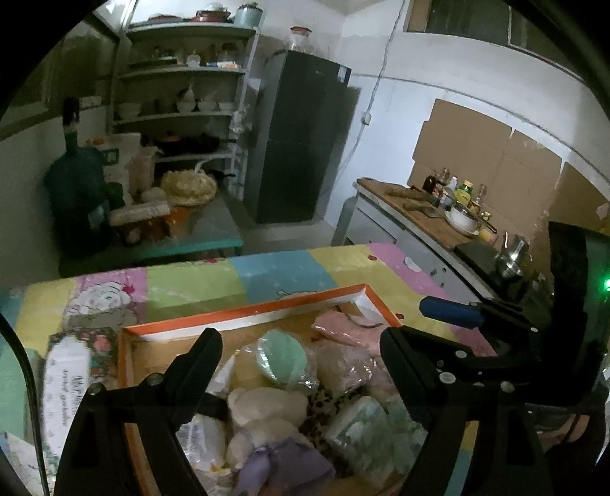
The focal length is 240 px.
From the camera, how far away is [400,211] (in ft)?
2.903

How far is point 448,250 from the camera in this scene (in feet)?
2.396

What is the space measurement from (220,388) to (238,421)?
0.035 meters

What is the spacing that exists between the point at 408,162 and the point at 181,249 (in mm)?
1476

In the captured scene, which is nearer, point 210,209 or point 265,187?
point 210,209

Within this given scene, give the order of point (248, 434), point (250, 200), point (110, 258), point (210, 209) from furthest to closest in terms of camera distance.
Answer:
point (250, 200)
point (210, 209)
point (110, 258)
point (248, 434)

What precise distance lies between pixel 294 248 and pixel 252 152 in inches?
35.62

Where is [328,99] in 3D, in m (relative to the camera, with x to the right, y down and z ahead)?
(0.196, -1.289, 1.466)

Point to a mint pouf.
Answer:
(284, 359)

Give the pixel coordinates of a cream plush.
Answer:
[267, 408]

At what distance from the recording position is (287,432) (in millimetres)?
127

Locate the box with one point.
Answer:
(244,311)

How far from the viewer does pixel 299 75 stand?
1.242 meters

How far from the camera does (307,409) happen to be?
0.537 ft

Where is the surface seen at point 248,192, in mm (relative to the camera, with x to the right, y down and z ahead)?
(-492, -667, 2008)

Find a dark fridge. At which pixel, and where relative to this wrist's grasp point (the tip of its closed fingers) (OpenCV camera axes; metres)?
(301, 141), offset (-0.010, -1.016, 1.532)

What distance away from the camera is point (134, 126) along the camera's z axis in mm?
1191

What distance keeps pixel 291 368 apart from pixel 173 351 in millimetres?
126

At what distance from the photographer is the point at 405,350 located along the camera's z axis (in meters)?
0.091

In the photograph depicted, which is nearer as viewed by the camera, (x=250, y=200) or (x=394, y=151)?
(x=394, y=151)

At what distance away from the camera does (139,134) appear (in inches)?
30.45
